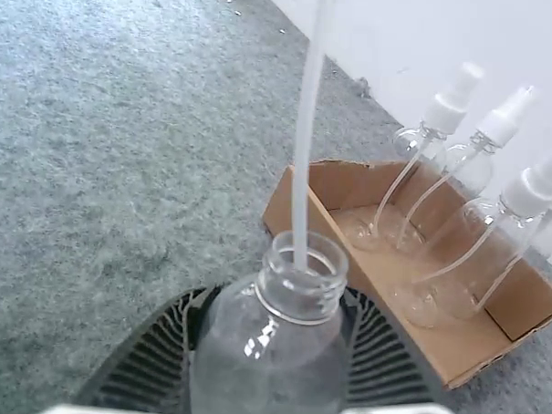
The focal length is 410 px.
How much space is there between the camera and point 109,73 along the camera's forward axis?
0.36 meters

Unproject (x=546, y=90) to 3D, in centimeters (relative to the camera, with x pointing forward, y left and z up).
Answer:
(40.7, -27.3, 11.7)

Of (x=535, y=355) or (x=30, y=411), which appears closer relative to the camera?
(x=30, y=411)

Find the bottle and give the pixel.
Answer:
[272, 357]

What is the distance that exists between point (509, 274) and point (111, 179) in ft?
0.96

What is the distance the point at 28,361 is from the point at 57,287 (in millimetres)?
39

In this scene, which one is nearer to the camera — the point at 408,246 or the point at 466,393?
the point at 466,393

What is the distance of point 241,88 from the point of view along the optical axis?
17.24 inches

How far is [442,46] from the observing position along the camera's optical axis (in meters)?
0.48

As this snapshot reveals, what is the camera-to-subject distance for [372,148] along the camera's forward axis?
45.7cm

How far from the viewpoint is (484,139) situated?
0.912ft

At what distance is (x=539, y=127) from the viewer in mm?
416

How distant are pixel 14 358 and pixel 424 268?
279mm

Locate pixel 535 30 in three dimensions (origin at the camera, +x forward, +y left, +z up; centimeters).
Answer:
(40.9, -26.2, 17.9)

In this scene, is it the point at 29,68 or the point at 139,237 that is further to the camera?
the point at 29,68

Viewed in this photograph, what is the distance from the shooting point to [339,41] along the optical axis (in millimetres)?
599

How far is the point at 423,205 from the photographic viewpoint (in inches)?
13.98

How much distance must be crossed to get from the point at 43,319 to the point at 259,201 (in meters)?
0.16
